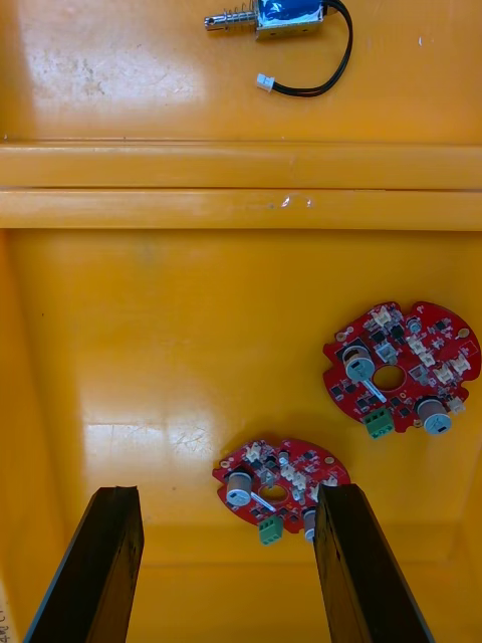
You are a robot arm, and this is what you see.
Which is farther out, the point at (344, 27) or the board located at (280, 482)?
board located at (280, 482)
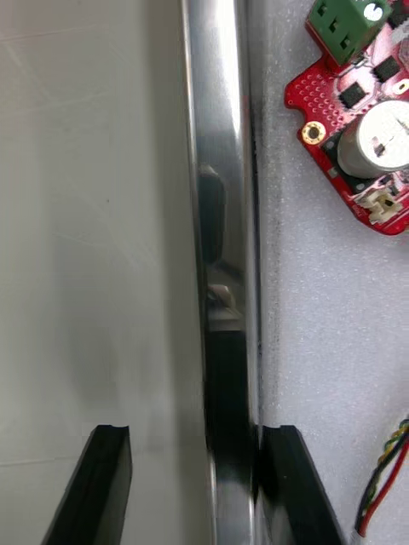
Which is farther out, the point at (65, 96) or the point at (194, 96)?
point at (65, 96)
